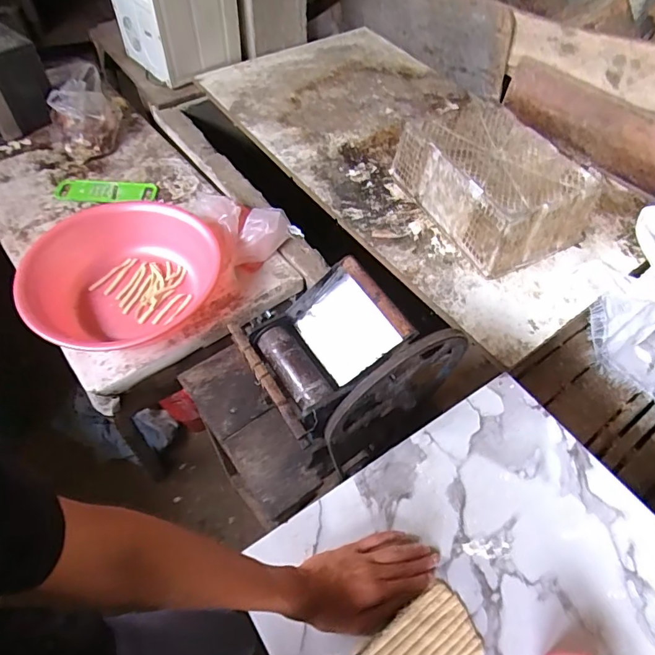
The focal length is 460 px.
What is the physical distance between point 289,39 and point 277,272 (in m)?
1.180

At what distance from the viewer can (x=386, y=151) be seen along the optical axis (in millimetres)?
1426

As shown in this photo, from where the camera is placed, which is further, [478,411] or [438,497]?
[478,411]

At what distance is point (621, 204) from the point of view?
1.344 m

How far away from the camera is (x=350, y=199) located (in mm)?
1264

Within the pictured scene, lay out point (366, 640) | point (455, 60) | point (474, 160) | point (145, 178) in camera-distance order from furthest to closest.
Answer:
point (455, 60)
point (145, 178)
point (474, 160)
point (366, 640)

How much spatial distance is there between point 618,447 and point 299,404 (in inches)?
33.19

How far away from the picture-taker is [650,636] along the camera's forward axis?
0.531m

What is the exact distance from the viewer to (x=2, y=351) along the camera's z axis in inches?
61.65

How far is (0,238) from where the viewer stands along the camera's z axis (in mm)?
1168

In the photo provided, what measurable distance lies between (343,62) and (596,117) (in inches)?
35.05

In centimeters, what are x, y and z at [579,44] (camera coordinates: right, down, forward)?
(72.4, -81.5, 133.3)

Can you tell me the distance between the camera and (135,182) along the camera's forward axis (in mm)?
1289

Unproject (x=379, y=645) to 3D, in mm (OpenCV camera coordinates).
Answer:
(57, 353, 514)

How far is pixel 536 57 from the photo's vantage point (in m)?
1.460

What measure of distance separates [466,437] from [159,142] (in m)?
1.244

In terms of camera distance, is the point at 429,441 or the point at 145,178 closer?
the point at 429,441

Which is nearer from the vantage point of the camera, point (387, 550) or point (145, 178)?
point (387, 550)

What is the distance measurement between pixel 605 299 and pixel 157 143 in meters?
1.310

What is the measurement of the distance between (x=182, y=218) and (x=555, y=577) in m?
1.002

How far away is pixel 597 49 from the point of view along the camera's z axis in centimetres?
132.3

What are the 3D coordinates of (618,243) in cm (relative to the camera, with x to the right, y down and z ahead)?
(77.7, -22.4, 123.6)

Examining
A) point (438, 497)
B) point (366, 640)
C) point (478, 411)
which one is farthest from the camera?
point (478, 411)
